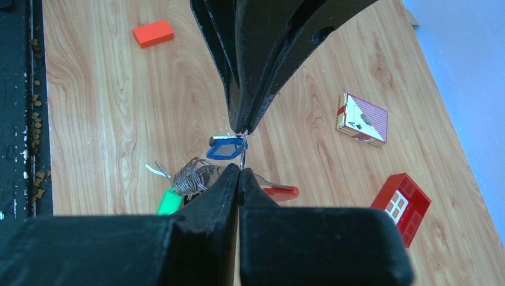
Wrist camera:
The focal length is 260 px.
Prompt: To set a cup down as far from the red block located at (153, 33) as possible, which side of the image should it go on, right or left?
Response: Right.

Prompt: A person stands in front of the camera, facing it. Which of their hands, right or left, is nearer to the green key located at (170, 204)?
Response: Right.

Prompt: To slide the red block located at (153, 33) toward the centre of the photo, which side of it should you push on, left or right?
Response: Left.

